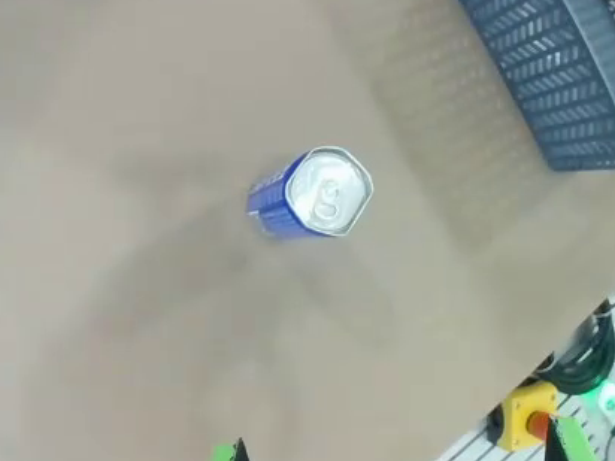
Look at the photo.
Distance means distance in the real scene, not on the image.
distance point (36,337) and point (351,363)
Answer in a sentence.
The segment joining point (36,337) and point (351,363) has a length of 9.8 inches.
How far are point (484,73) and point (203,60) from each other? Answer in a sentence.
The distance of point (484,73) from point (203,60) is about 9.0 inches.
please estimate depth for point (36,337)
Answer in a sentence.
In this image, the depth of point (36,337) is roughly 14.8 inches.
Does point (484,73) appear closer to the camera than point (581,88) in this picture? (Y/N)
N
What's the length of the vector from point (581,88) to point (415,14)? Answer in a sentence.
The 3D distance between point (581,88) and point (415,14) comes to 5.8 inches.
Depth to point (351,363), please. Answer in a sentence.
The range from the camera to point (351,363) is 16.3 inches.
